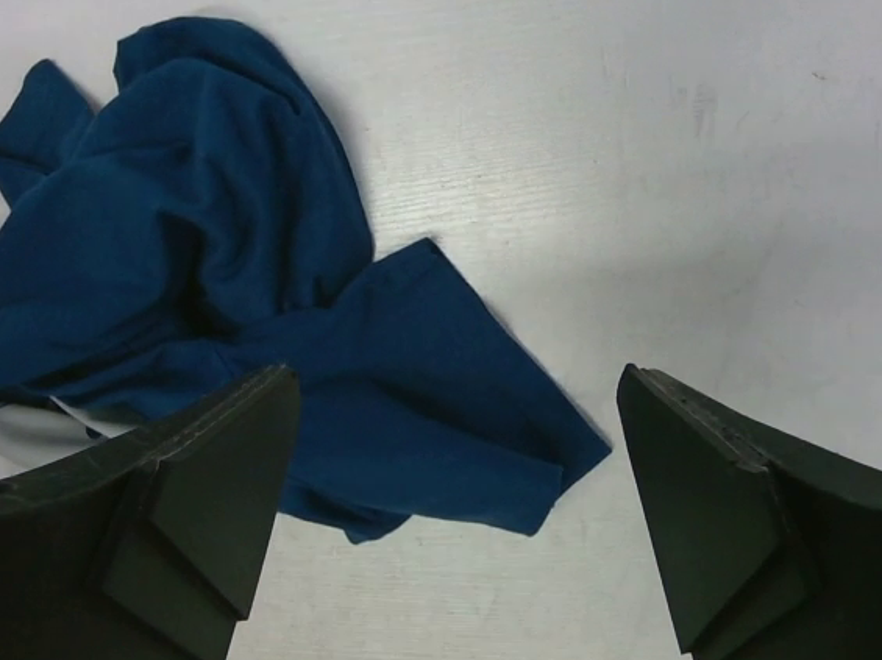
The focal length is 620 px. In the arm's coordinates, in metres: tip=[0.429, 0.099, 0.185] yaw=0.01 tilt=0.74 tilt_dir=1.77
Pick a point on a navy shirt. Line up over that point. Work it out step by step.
Navy shirt: at (197, 281)
Spot straight below the gripper: (511, 282)
Gap right in the image ≈ -0.161 m
Gap up in the image ≈ 0.001 m
Image right, in the arm's axes = (cos(yaw), sin(yaw)) = (cos(0.01), sin(0.01)) = (1.000, 0.010)
Image up, in the arm's axes = (-sin(yaw), cos(yaw)) = (-0.010, 1.000)
Move = gap right * image right + gap up * image up = -0.161 * (1.000, 0.010) + 0.001 * (-0.010, 1.000) = (-0.161, -0.001) m
New position = tip + move = (0.429, 0.099) + (-0.161, -0.001) = (0.268, 0.098) m
Distance to move = sqrt((-0.161)^2 + (-0.001)^2) = 0.161 m
Lined up to begin with (within 0.02 m)? 0.161 >= 0.02, so no
